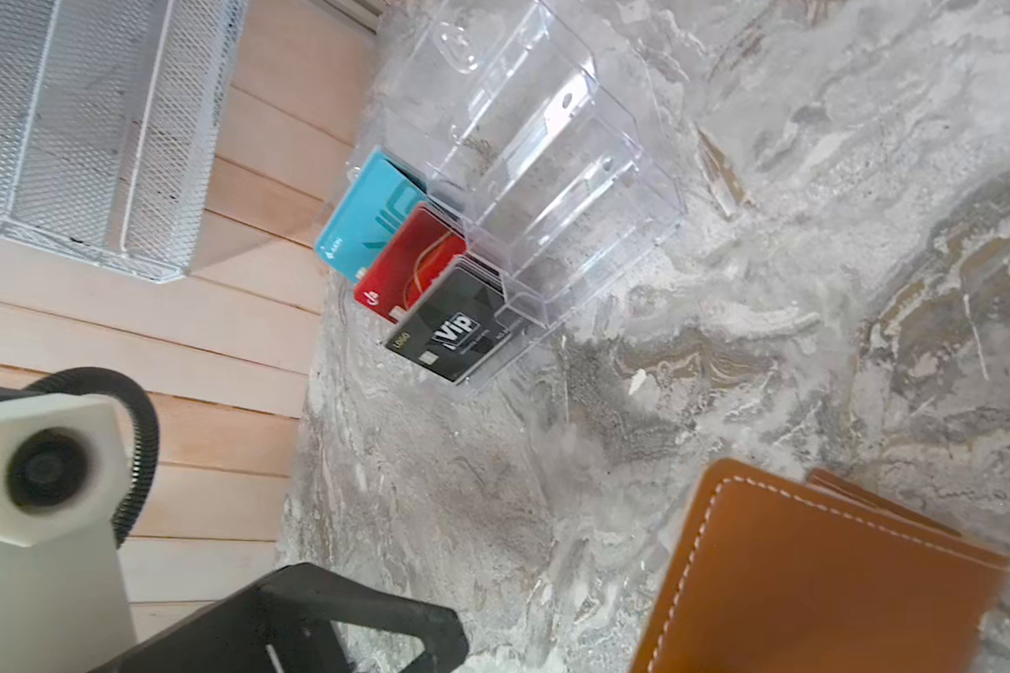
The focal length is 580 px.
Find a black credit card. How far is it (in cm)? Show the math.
Pixel: (455, 324)
Edge pixels: (423, 293), (487, 354)
Size in the image = √((487 − 423)² + (354 − 293)²) = 88 px
Physical size ≈ 5.2 cm
Distance from the camera = focal length × physical size / size in the image = 580 × 5.2 / 88 = 34.3 cm
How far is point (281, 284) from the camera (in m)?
0.67
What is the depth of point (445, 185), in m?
0.30
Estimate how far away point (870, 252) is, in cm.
20.5
